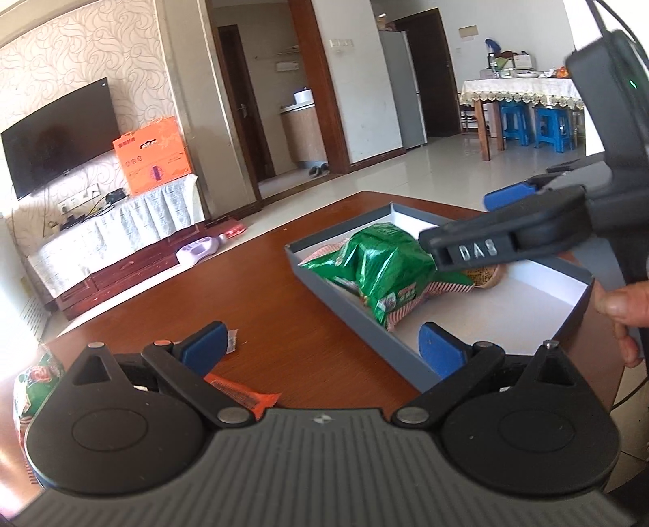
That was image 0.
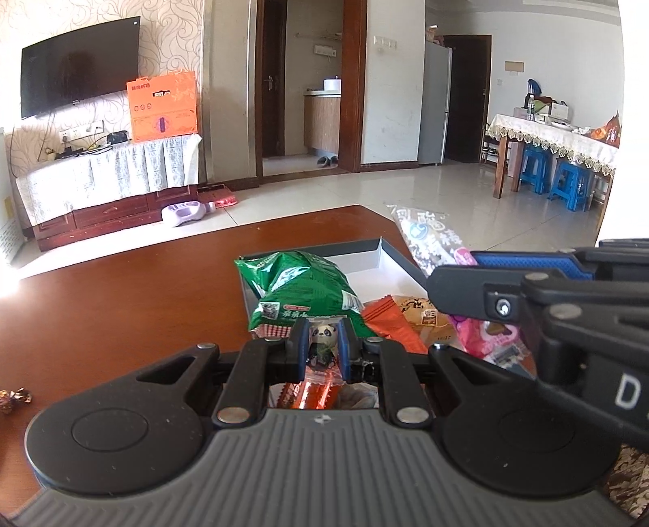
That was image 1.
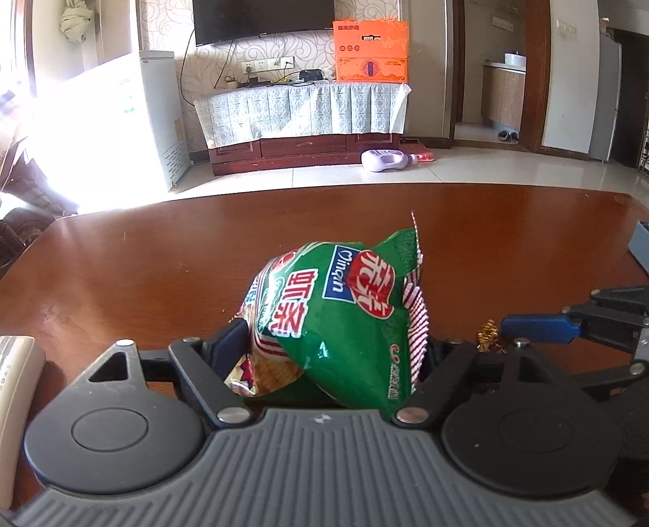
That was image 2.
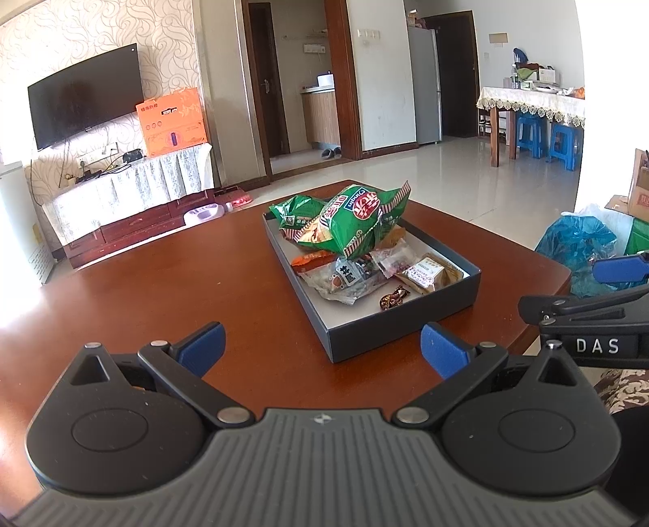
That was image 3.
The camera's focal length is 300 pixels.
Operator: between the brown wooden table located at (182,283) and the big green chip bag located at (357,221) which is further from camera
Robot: That's the brown wooden table.
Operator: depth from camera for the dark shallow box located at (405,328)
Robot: It's 0.28 m away.
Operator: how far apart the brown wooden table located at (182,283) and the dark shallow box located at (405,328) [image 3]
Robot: It's about 0.32 m.
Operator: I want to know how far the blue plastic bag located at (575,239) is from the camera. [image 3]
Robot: About 0.74 m from the camera.
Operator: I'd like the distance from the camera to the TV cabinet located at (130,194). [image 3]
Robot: The TV cabinet located at (130,194) sits about 1.64 m away.
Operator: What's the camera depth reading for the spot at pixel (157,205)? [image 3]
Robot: It's about 1.79 m away.
